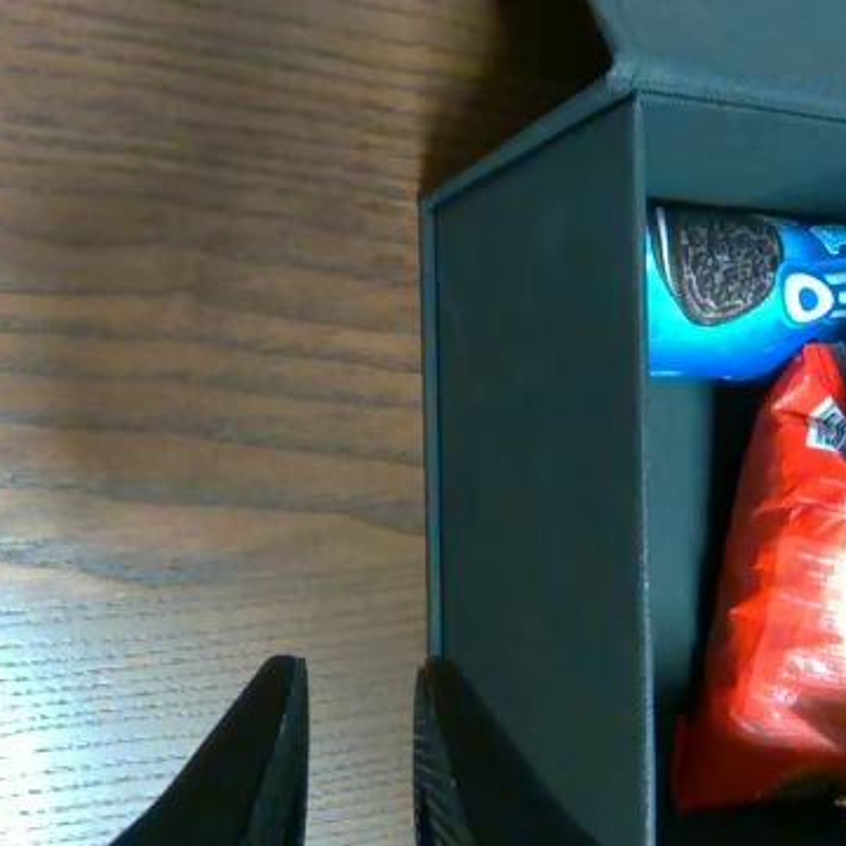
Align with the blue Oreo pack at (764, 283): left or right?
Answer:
right
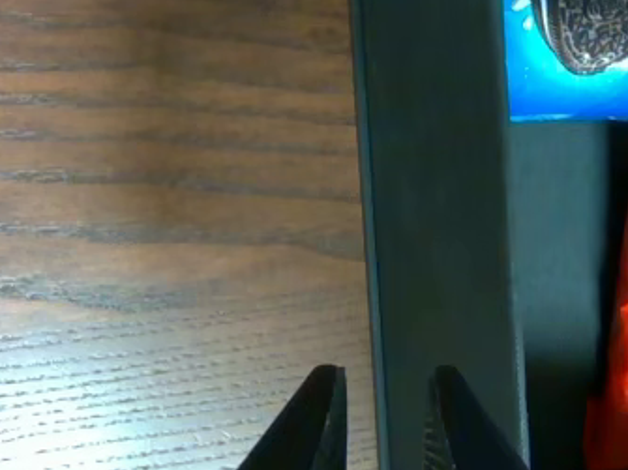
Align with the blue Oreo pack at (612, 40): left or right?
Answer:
right
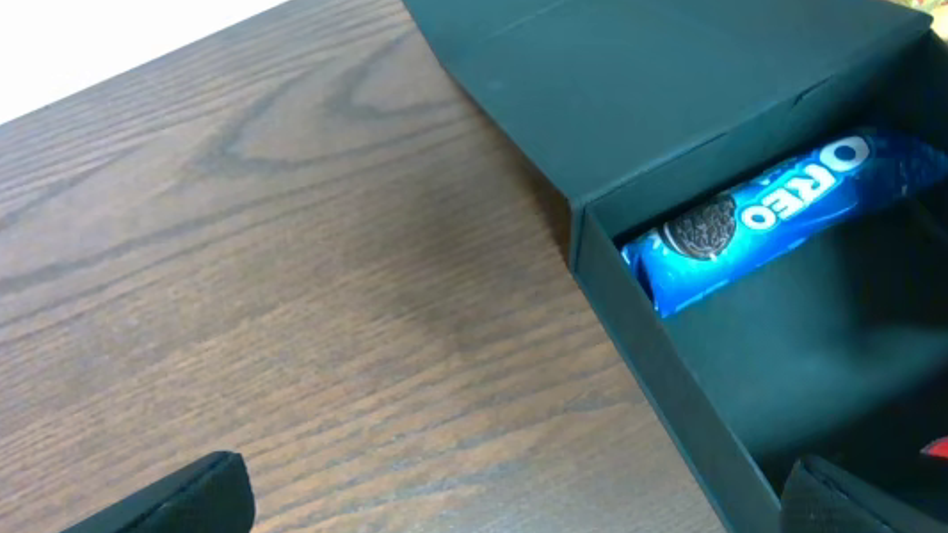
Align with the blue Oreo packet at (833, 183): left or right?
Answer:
right
